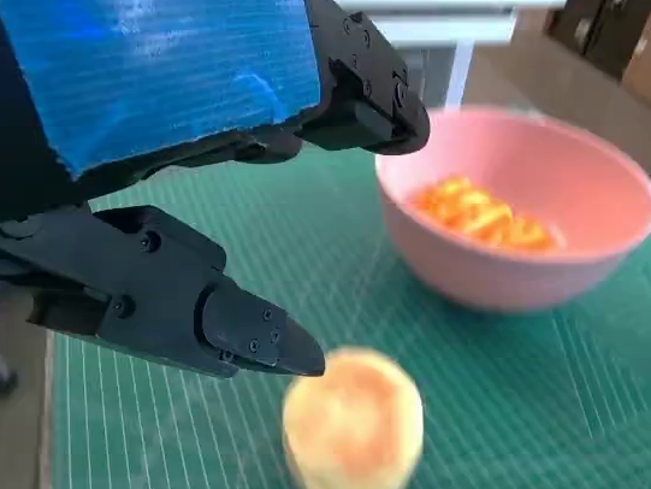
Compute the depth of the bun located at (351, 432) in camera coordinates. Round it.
0.23 m
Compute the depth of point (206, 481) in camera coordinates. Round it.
0.25 m
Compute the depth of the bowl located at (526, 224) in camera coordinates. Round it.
0.36 m
